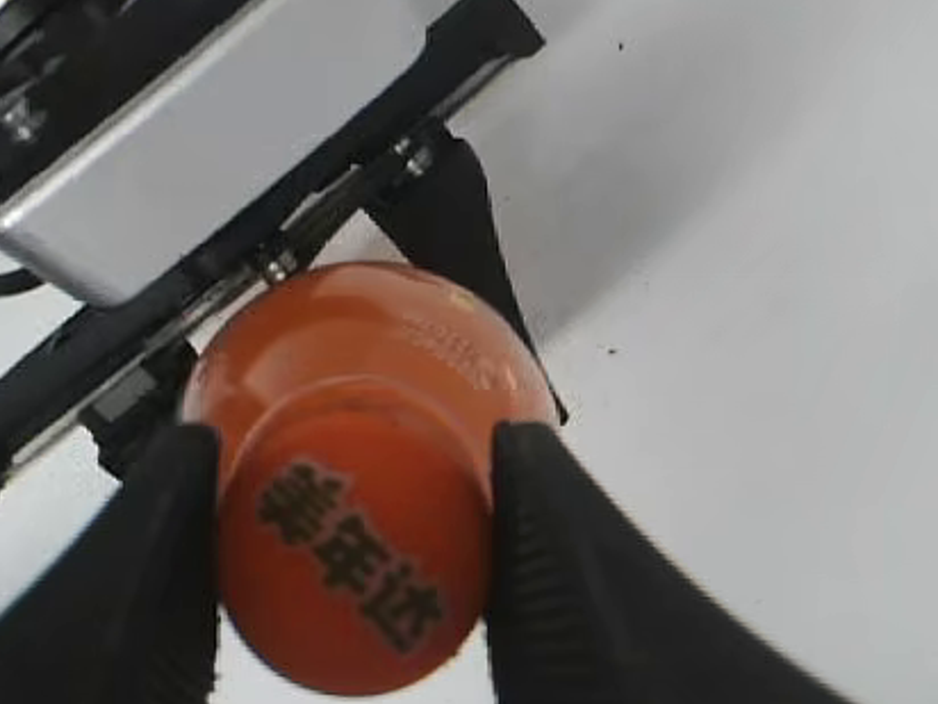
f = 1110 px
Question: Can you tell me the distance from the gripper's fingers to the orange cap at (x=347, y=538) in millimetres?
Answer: Approx. 12 mm

